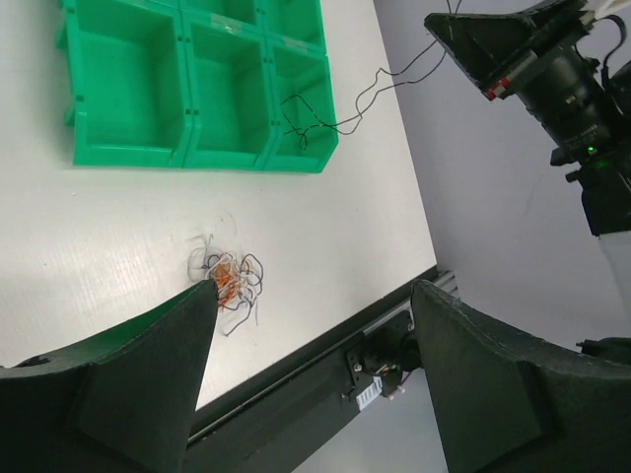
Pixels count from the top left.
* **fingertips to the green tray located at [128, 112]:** 443 mm
